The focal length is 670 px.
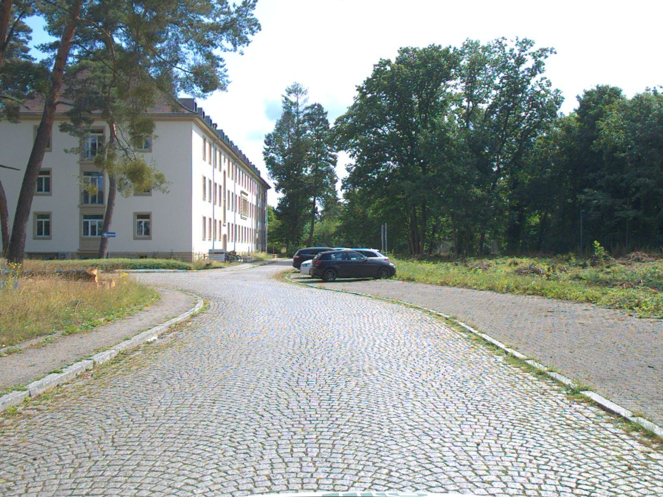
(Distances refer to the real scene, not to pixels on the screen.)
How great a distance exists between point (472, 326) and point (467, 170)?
57.1 metres

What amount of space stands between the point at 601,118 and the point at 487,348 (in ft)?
232

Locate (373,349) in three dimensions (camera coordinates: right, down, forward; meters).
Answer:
(0.64, 1.47, 10.20)

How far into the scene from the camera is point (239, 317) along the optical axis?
15.4 metres

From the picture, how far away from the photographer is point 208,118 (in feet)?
226

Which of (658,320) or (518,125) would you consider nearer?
(658,320)

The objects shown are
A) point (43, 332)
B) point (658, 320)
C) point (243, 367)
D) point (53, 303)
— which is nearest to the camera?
point (243, 367)

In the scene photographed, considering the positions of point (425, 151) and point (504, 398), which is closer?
point (504, 398)

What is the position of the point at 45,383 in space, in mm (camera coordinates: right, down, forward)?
(-3250, 1463, 7659)

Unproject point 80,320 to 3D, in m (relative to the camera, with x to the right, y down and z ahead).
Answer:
(-4.71, 1.30, 12.63)

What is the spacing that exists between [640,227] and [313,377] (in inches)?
2675

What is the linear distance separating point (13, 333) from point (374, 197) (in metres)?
67.0

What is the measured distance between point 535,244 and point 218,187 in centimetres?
3777

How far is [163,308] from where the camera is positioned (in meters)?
17.0

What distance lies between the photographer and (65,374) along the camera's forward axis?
27.4 ft

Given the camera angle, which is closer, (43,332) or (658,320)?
(43,332)

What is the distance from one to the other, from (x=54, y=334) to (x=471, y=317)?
912cm

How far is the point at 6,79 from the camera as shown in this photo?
1971cm

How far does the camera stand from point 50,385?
7707 mm

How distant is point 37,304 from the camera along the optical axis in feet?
41.7

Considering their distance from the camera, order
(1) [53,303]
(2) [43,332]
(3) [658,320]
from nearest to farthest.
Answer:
1. (2) [43,332]
2. (1) [53,303]
3. (3) [658,320]

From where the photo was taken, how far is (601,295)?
1866cm

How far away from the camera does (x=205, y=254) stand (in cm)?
6205
